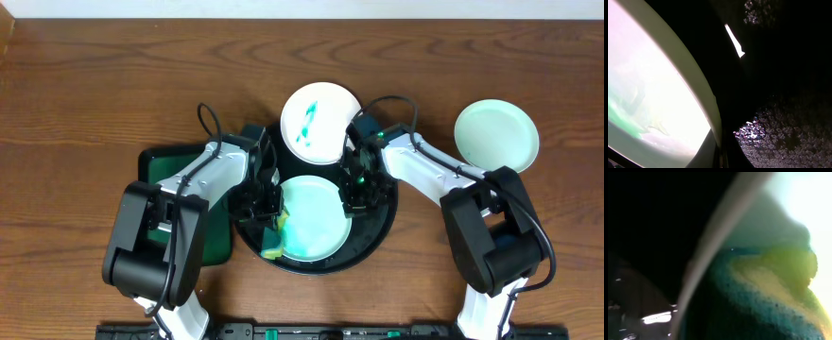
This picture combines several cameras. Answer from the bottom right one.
the sponge @ (765,320) further than 14 centimetres from cam
no
Is distance camera to the spot at pixel (724,322) smaller than 3 centimetres?
no
12 centimetres: is the spot at pixel (636,326) farther than that from the camera?
no
